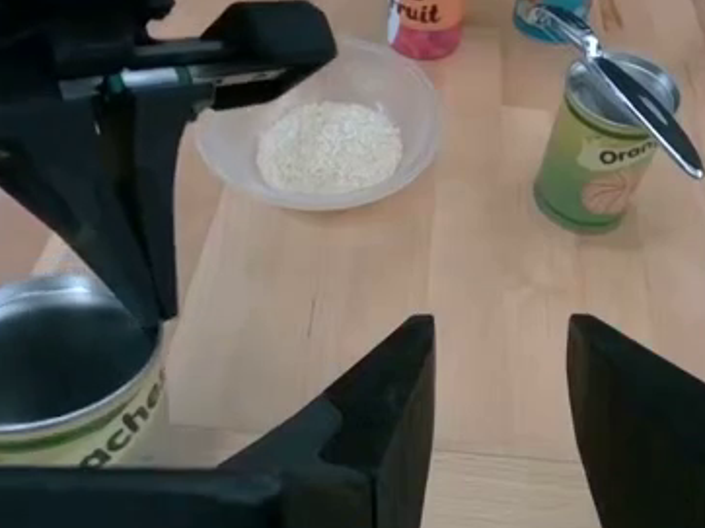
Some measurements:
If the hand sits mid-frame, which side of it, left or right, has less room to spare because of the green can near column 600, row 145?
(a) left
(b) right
b
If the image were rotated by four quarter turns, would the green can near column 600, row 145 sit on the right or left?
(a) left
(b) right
b
